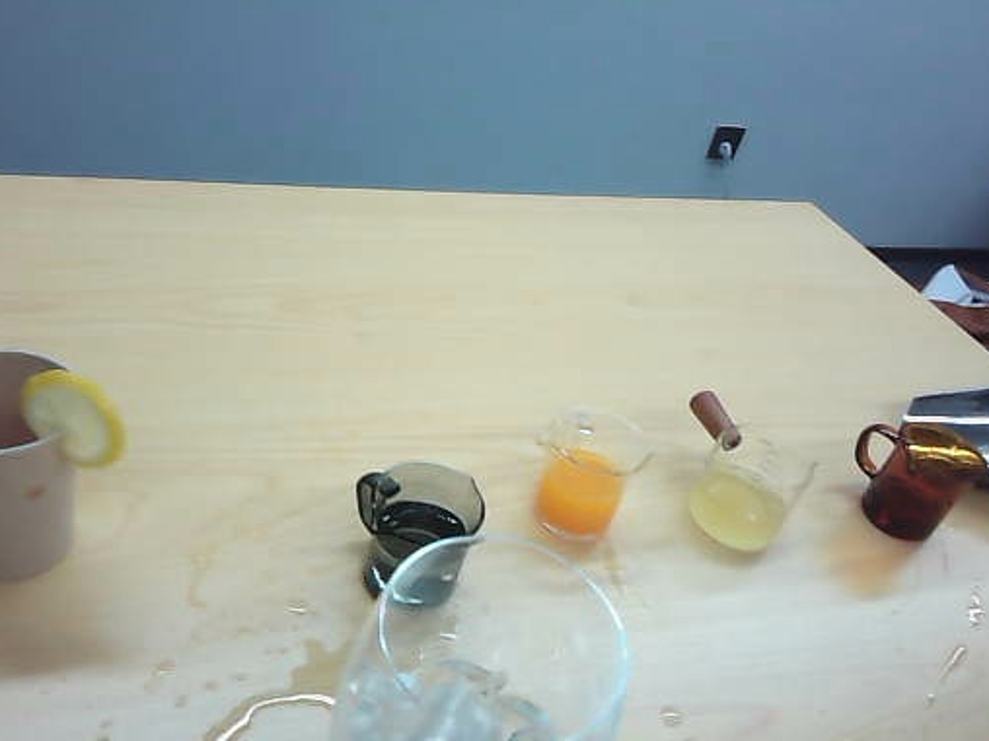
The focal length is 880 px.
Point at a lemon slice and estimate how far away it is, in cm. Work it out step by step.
Location: (69, 405)
Opposite edges: (33, 375), (115, 457)
Size in pixels = √((115 - 33)² + (457 - 375)²) = 116 px
True size ≈ 4.8 cm
Distance = focal length × true size / size in pixels = 880 × 4.8 / 116 = 36.4 cm
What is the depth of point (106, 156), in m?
1.69
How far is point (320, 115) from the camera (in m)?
1.81
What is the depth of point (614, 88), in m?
2.06
